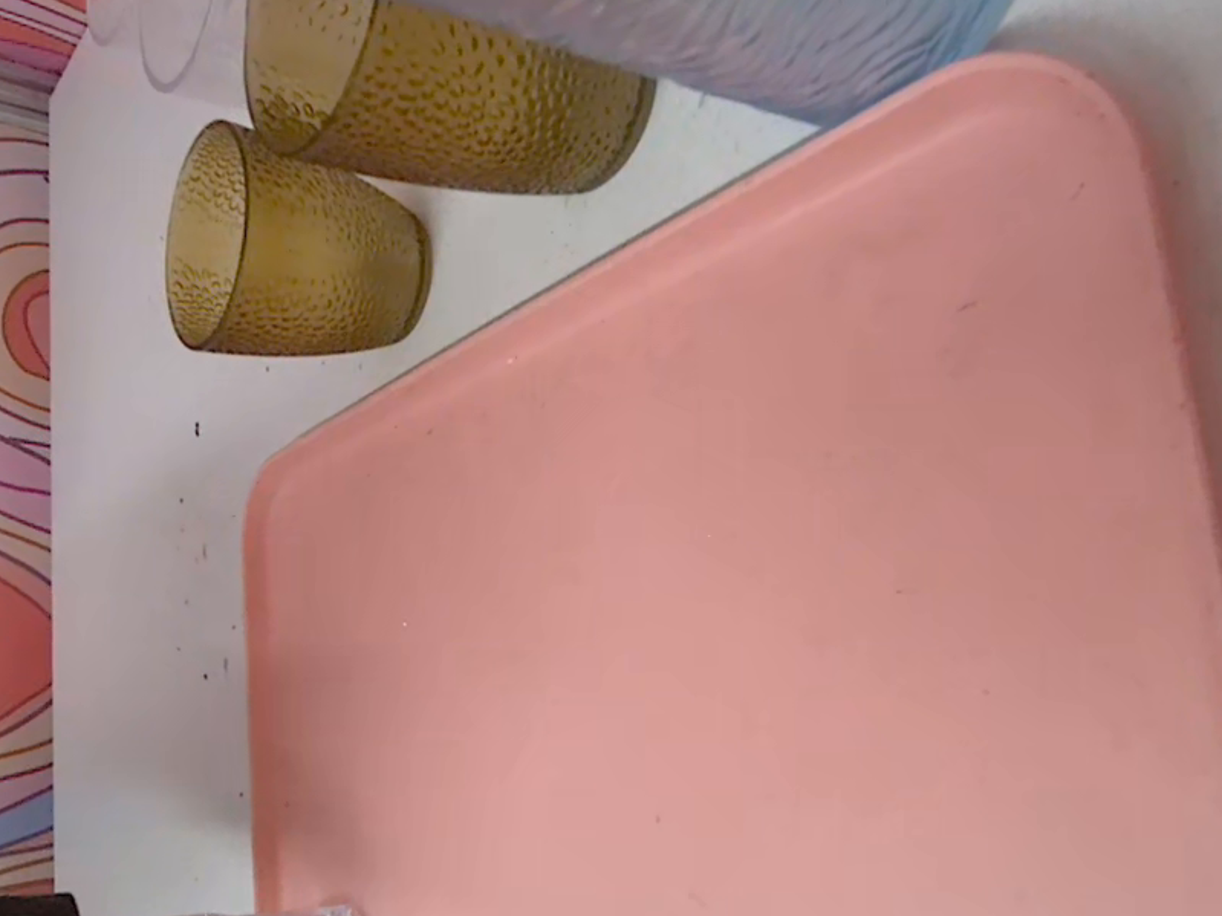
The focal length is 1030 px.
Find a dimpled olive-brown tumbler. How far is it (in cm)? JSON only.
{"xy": [297, 254], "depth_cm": 34.4}
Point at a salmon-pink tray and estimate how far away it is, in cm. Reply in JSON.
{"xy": [756, 745], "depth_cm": 25.8}
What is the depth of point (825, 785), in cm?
24.2
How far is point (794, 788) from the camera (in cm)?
24.9
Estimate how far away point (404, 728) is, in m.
0.389
